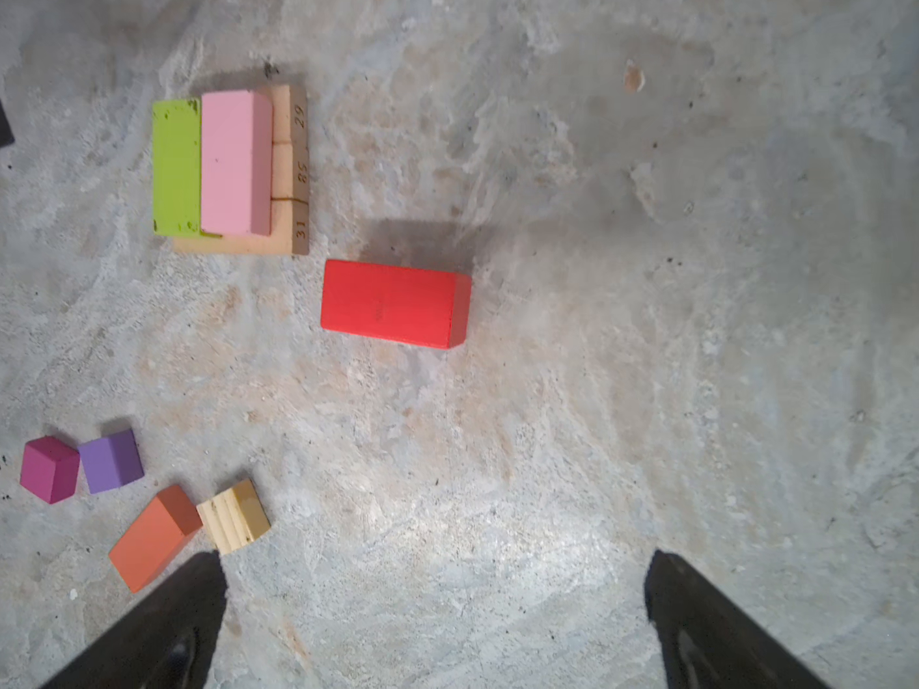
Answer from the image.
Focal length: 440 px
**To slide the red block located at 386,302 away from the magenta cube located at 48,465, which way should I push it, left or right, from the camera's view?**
Right.

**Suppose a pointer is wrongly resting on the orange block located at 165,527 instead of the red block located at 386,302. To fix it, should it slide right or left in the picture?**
Right.

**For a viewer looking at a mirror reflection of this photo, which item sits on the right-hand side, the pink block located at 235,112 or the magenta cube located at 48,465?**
The magenta cube.

